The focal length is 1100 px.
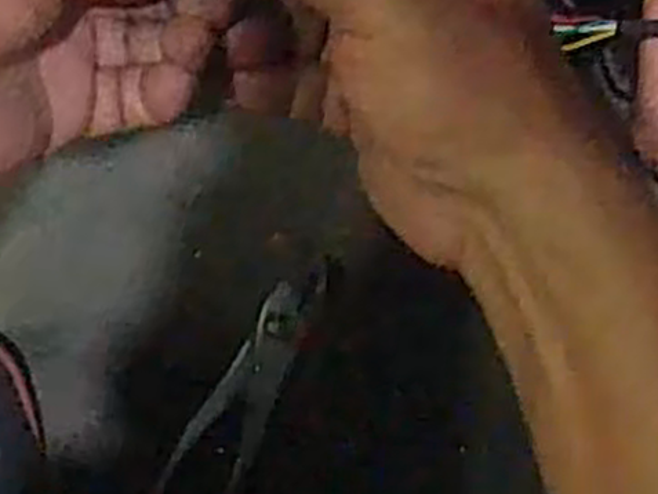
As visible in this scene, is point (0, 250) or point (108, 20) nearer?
point (108, 20)

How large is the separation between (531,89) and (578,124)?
0.049ft

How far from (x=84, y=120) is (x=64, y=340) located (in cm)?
30.1

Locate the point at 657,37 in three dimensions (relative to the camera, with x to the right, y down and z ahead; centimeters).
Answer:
(10.1, -6.4, 33.9)

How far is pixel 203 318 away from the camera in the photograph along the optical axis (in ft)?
2.00

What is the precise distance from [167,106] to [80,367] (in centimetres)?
32.0

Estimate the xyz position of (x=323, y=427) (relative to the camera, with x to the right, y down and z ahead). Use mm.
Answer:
(-3, 99, 601)

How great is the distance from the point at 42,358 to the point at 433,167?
0.38 meters

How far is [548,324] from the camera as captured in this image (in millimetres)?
269

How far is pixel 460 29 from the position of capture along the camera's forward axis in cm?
26.2

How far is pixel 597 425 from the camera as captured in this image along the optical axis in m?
0.26

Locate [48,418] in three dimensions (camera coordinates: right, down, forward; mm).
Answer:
(-152, 93, 596)

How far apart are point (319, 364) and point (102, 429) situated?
0.12 m

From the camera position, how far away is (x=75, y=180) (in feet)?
1.97

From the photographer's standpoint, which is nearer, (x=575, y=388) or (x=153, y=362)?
(x=575, y=388)

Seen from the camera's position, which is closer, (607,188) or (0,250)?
(607,188)

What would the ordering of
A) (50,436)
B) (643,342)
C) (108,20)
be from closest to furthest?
(643,342) < (108,20) < (50,436)

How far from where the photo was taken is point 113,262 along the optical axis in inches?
23.86

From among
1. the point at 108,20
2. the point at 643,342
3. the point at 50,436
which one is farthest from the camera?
the point at 50,436

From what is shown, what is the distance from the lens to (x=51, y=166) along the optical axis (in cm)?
59.7

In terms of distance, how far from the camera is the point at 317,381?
60.3cm

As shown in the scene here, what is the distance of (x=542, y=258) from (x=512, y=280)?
0.01 metres

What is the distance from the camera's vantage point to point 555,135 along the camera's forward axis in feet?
0.87
